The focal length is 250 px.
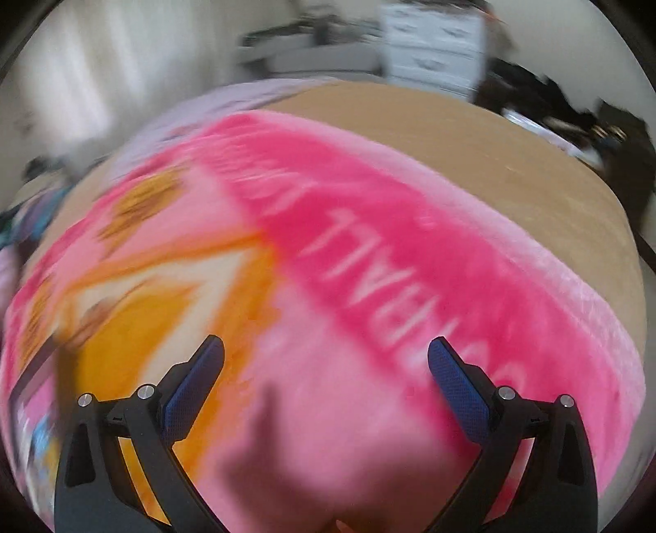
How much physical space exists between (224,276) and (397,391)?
150 millimetres

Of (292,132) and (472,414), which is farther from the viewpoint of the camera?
(292,132)

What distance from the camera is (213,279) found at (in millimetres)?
190

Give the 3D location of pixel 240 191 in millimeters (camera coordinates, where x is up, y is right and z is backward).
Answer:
(87, -95, -261)

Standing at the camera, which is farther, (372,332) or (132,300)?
(132,300)

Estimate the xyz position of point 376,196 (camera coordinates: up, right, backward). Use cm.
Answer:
(6.3, 4.4, -21.0)

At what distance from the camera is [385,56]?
0.959 meters

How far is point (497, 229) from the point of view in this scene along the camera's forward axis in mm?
167

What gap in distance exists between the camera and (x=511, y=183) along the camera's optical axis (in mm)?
217

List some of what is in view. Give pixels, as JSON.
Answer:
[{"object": "box", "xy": [36, 393]}, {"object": "white dresser", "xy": [434, 42]}]

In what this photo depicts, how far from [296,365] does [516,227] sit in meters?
0.202

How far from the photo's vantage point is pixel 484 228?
0.171 meters

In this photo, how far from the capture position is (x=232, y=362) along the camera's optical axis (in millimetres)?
147

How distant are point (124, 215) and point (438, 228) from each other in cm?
45.4

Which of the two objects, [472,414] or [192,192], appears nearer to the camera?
[472,414]

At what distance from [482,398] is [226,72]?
2940 millimetres

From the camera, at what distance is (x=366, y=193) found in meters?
0.215

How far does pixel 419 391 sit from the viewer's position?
0.119 metres
